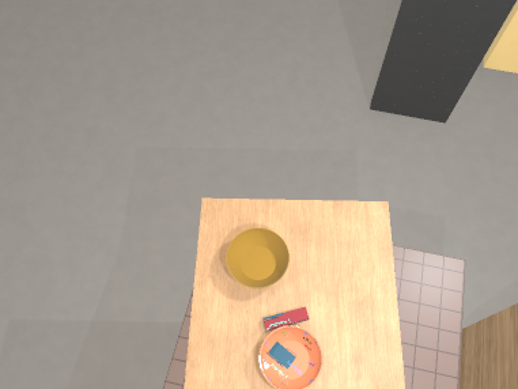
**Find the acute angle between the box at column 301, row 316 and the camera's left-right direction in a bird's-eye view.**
14°

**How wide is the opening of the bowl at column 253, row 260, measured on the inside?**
12 centimetres

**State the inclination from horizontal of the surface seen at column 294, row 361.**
0°

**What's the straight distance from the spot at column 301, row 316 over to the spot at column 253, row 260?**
14 centimetres

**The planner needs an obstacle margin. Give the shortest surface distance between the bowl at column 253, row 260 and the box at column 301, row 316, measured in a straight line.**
5 centimetres

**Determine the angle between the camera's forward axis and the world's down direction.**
26°

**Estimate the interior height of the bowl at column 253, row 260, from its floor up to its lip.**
3 centimetres

